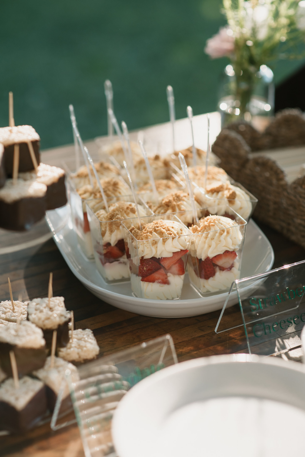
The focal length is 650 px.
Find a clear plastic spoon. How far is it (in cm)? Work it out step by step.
Location: (207, 154)
Endpoints: (204, 190), (209, 114)
Apparent size = √((209 − 204)² + (190 − 114)²) = 76 px
True size ≈ 8.4 cm
Distance = focal length × true size / apparent size = 650 × 8.4 / 76 = 71.8 cm
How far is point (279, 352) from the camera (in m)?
0.566
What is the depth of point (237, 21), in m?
0.996
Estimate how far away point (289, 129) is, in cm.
92.5
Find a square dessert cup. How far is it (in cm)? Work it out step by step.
Location: (215, 262)
Endpoints: (199, 294), (238, 214)
Apparent size = √((238 − 199)² + (294 − 214)²) = 89 px
True size ≈ 8.6 cm
Distance = focal length × true size / apparent size = 650 × 8.6 / 89 = 62.8 cm
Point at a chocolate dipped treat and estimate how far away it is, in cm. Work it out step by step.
Location: (56, 381)
Endpoints: (54, 357), (60, 411)
Apparent size = √((60 − 54)² + (411 − 357)²) = 54 px
True size ≈ 4.3 cm
Distance = focal length × true size / apparent size = 650 × 4.3 / 54 = 51.8 cm
